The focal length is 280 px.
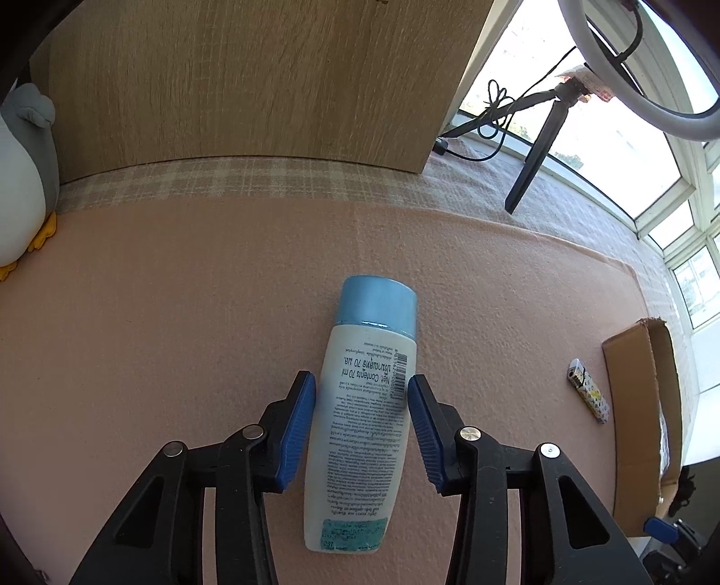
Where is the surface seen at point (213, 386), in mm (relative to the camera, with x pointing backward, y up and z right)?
(-124, -41, -77)

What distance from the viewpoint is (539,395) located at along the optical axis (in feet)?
0.581

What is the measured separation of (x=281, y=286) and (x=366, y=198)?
0.105 meters

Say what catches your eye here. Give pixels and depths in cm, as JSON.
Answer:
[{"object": "pink mat", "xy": [179, 315], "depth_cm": 13.3}, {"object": "white lotion bottle", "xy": [360, 419], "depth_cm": 11.1}]

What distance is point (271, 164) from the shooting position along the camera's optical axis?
202mm

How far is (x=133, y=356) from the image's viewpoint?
4.53 inches

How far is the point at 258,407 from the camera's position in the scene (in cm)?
12.8

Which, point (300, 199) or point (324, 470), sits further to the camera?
point (300, 199)

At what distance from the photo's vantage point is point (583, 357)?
0.212m

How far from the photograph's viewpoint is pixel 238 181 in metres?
0.186

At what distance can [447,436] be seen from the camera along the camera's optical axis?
0.257 feet

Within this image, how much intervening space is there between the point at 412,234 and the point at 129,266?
0.677ft

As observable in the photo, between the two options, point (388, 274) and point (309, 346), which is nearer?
point (309, 346)

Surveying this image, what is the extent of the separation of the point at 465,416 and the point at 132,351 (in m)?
0.202

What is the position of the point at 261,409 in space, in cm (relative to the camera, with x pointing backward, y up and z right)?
(-12.7, -5.2, -5.1)

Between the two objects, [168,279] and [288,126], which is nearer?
[168,279]

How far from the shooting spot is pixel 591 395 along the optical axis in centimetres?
18.2

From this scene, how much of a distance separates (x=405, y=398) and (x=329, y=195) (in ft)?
0.520
